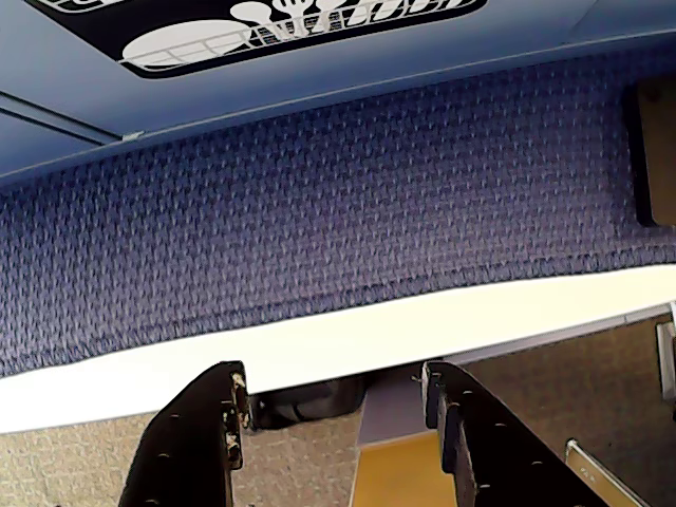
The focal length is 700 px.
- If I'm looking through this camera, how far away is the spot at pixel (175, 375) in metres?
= 0.309
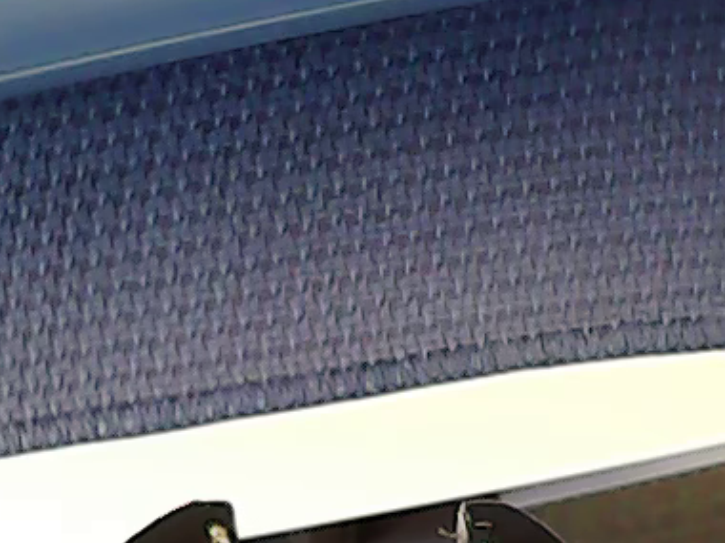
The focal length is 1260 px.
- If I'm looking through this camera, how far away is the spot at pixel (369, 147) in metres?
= 0.265
